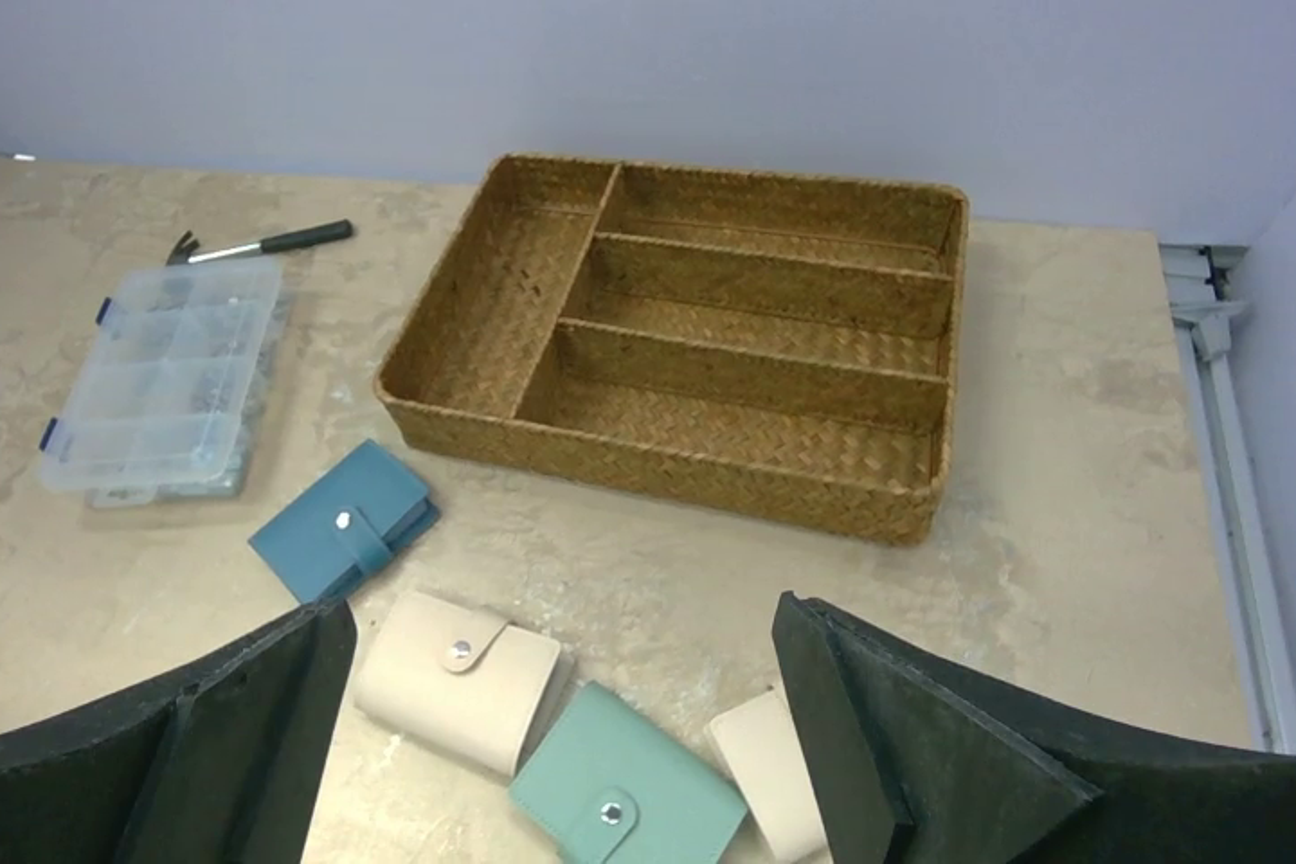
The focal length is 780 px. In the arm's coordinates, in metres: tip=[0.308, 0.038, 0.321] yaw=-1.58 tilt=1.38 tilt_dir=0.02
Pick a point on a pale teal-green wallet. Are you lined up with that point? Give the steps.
Pale teal-green wallet: at (630, 801)
Spot straight below the gripper: below the image
Gap right in the image: about -0.009 m
Gap up in the image: about 0.031 m
Image right, in the arm's axes = (cos(yaw), sin(yaw)) = (cos(-1.58), sin(-1.58)) = (-0.009, -1.000)
Image up, in the arm's axes = (-sin(yaw), cos(yaw)) = (1.000, -0.009)
Move = gap right * image right + gap up * image up = -0.009 * (-0.009, -1.000) + 0.031 * (1.000, -0.009) = (0.031, 0.009) m
Target = tip + move = (0.308, 0.038) + (0.031, 0.009) = (0.339, 0.047) m
Distance to move = sqrt(0.031^2 + 0.009^2) = 0.032 m
Lined up (within 0.02 m)? 0.032 >= 0.02, so no
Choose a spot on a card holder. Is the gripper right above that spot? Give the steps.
Card holder: at (461, 675)
Spot straight below the gripper: below the image
Gap right in the image: about -0.099 m
Gap up in the image: about 0.099 m
Image right, in the arm's axes = (cos(yaw), sin(yaw)) = (cos(-1.58), sin(-1.58)) = (-0.009, -1.000)
Image up, in the arm's axes = (-sin(yaw), cos(yaw)) = (1.000, -0.009)
Move = gap right * image right + gap up * image up = -0.099 * (-0.009, -1.000) + 0.099 * (1.000, -0.009) = (0.100, 0.098) m
Target = tip + move = (0.308, 0.038) + (0.100, 0.098) = (0.408, 0.136) m
Distance to move = sqrt(0.100^2 + 0.098^2) = 0.140 m
Lined up (within 0.02 m)? 0.140 >= 0.02, so no
